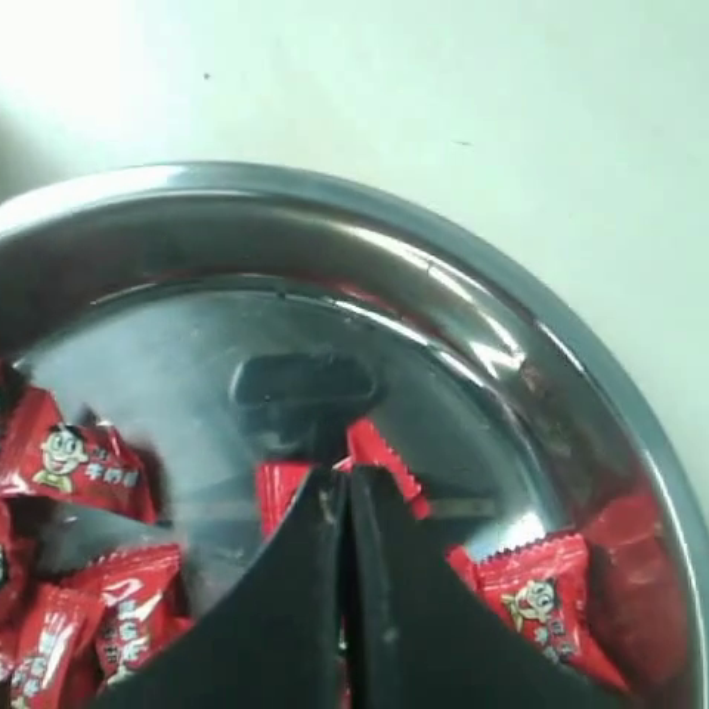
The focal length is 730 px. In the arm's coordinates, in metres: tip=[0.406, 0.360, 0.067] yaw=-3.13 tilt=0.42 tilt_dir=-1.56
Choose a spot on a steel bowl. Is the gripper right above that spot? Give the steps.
Steel bowl: pixel (130, 284)
Spot straight below the gripper: (346, 460)
Error right in the picture ≈ -0.058 m
Error up in the picture ≈ 0.046 m
Picture right, in the arm's axes = (cos(yaw), sin(yaw)) = (cos(-3.13), sin(-3.13)) = (-1.000, -0.012)
Picture up, in the arm's axes = (-sin(yaw), cos(yaw)) = (0.012, -1.000)
Move = error right × picture right + error up × picture up = -0.058 × (-1.000, -0.012) + 0.046 × (0.012, -1.000) = (0.059, -0.045) m
Goal = tip + move = (0.406, 0.360) + (0.059, -0.045) = (0.465, 0.315) m
Distance to move = √(0.059² + (-0.045)²) = 0.074 m
Lined up (within 0.02 m)? 0.074 ≥ 0.02, so no
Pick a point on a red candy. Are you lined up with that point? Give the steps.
Red candy: pixel (52, 458)
Spot straight below the gripper: (346, 460)
Error right in the picture ≈ -0.071 m
Error up in the picture ≈ 0.002 m
Picture right, in the arm's axes = (cos(yaw), sin(yaw)) = (cos(-3.13), sin(-3.13)) = (-1.000, -0.012)
Picture up, in the arm's axes = (-sin(yaw), cos(yaw)) = (0.012, -1.000)
Move = error right × picture right + error up × picture up = -0.071 × (-1.000, -0.012) + 0.002 × (0.012, -1.000) = (0.071, -0.001) m
Goal = tip + move = (0.406, 0.360) + (0.071, -0.001) = (0.477, 0.359) m
Distance to move = √(0.071² + (-0.001)²) = 0.071 m
Lined up (within 0.02 m)? 0.071 ≥ 0.02, so no
